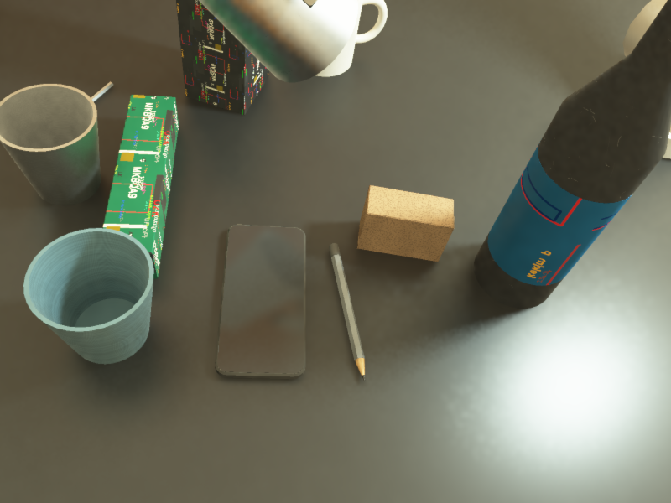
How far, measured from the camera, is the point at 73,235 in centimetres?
42.8

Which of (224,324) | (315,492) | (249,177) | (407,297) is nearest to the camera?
(315,492)

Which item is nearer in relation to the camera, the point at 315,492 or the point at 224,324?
the point at 315,492

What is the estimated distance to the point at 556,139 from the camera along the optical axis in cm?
40.9

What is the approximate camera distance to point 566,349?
0.518 meters

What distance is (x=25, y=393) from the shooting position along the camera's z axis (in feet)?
1.432

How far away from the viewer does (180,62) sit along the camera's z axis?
0.672m

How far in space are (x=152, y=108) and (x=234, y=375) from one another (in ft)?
0.909

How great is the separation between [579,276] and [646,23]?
0.988 feet

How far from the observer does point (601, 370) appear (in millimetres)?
510

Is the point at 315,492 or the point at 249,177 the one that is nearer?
the point at 315,492

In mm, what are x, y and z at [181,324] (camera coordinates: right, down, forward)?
(-126, 60, 485)

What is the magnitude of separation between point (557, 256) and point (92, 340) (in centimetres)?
35.3

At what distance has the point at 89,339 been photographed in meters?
0.401

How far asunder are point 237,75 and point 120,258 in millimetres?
241

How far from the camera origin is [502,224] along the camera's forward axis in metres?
0.492

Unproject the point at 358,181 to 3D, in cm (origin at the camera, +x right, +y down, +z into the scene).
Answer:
(2.3, -7.1, 60.1)

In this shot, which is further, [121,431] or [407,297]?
[407,297]

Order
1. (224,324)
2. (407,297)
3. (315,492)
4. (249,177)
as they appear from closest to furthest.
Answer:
(315,492) → (224,324) → (407,297) → (249,177)

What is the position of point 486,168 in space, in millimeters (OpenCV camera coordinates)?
(162, -89, 635)

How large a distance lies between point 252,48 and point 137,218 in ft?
0.566

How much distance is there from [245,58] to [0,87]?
26.3 centimetres

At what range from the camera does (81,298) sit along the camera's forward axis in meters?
0.468
